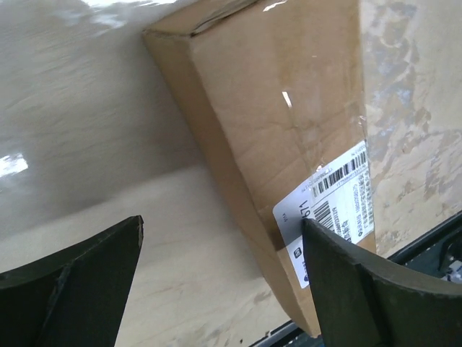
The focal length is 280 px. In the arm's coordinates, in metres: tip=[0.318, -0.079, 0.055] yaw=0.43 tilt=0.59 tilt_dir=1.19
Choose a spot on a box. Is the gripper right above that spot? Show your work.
Box: pixel (263, 75)
Where the gripper would land: (189, 183)
Offset right in the picture ≈ 0.011 m
Offset up in the picture ≈ 0.075 m
Picture right, in the arm's axes = (cos(yaw), sin(yaw)) = (cos(0.43), sin(0.43)) = (0.909, 0.417)
Picture up, in the arm's axes = (-sin(yaw), cos(yaw)) = (-0.417, 0.909)
Move = offset right × picture right + offset up × picture up = 0.011 × (0.909, 0.417) + 0.075 × (-0.417, 0.909) = (-0.021, 0.073) m
Target = tip + move = (0.318, -0.079) + (-0.021, 0.073) = (0.297, -0.006) m
Distance to move = √((-0.021)² + 0.073²) = 0.076 m
Lined up (within 0.02 m)? 0.076 ≥ 0.02, so no
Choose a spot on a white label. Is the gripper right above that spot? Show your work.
White label: pixel (334, 198)
Where the gripper would land: (189, 183)
Offset right in the picture ≈ 0.061 m
Offset up in the picture ≈ 0.010 m, after correcting for the viewing angle (in raw pixels, the point is below the landing spot)
Picture right, in the arm's axes = (cos(yaw), sin(yaw)) = (cos(0.43), sin(0.43)) = (0.909, 0.417)
Picture up, in the arm's axes = (-sin(yaw), cos(yaw)) = (-0.417, 0.909)
Move = offset right × picture right + offset up × picture up = 0.061 × (0.909, 0.417) + 0.010 × (-0.417, 0.909) = (0.051, 0.035) m
Target = tip + move = (0.318, -0.079) + (0.051, 0.035) = (0.369, -0.044) m
Distance to move = √(0.051² + 0.035²) = 0.062 m
Lined up (within 0.02 m)? 0.062 ≥ 0.02, so no
